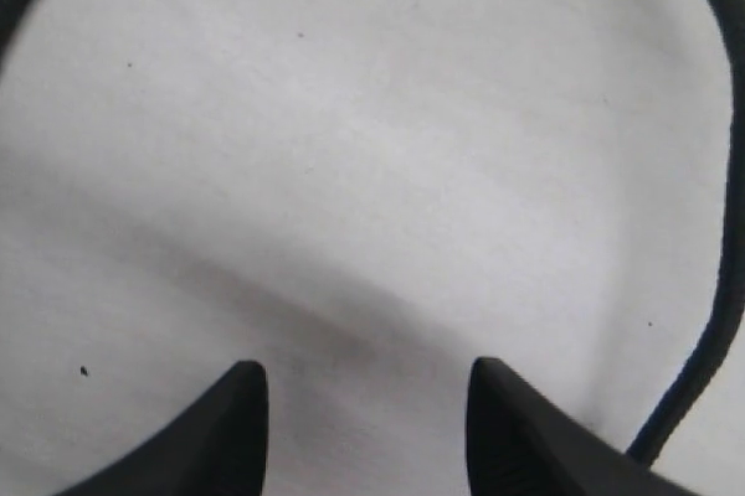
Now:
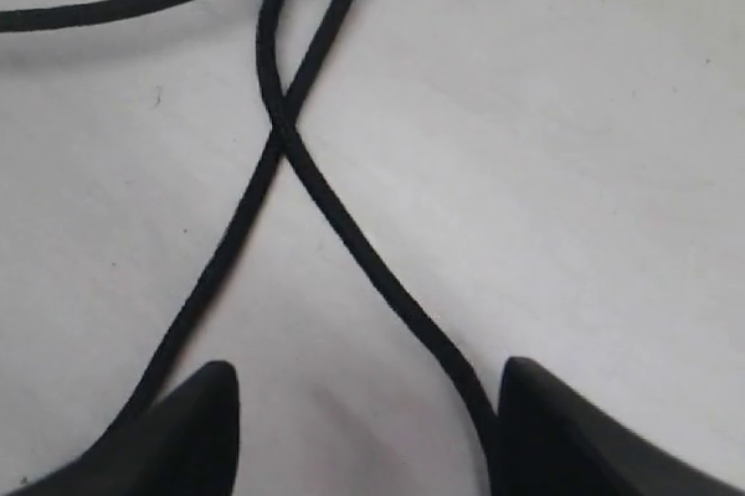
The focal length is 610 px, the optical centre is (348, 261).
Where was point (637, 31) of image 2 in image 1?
out of view
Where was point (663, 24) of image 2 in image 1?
out of view
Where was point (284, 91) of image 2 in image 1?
out of view
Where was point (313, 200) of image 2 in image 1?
out of view
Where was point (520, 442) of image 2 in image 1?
on the gripper
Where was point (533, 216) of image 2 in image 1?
out of view
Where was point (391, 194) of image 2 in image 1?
out of view
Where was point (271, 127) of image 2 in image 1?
out of view
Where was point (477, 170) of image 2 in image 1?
out of view
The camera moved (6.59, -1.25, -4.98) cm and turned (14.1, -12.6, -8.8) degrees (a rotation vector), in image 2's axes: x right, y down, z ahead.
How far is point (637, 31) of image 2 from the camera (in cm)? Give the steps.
In image 1: out of view, so can't triangulate
Estimated depth ~ 20.1 cm
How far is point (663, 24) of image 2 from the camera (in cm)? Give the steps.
In image 1: out of view, so can't triangulate
Estimated depth ~ 20.1 cm
